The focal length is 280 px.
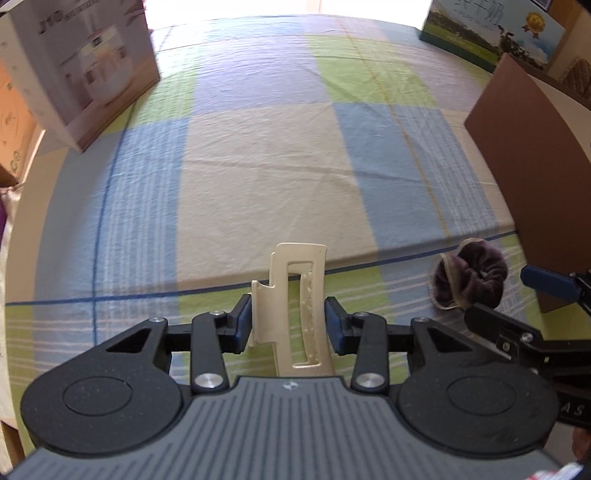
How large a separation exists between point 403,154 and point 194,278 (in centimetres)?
21.6

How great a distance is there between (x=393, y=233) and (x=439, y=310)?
72 mm

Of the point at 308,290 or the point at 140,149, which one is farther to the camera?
the point at 140,149

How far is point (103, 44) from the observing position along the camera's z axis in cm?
16.5

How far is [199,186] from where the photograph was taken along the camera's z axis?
0.211m

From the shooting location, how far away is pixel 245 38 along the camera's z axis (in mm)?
319

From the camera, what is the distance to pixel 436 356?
6.7 centimetres

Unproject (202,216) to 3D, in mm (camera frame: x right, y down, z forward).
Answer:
(-66, -14, 201)

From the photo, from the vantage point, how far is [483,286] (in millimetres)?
158

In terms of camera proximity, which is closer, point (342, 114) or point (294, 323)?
point (294, 323)

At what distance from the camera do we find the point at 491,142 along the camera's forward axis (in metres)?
0.236

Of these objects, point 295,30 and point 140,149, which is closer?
point 140,149

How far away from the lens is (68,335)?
0.497 feet

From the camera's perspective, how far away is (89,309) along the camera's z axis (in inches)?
6.40

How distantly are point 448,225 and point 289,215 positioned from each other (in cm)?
14.0

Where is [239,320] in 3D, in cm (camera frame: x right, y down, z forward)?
(-2.1, 3.5, 10.8)

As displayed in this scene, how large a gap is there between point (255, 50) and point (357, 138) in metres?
0.197

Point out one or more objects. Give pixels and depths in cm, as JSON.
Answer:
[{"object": "plaid-clothed table", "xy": [259, 166], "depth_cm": 22.3}]
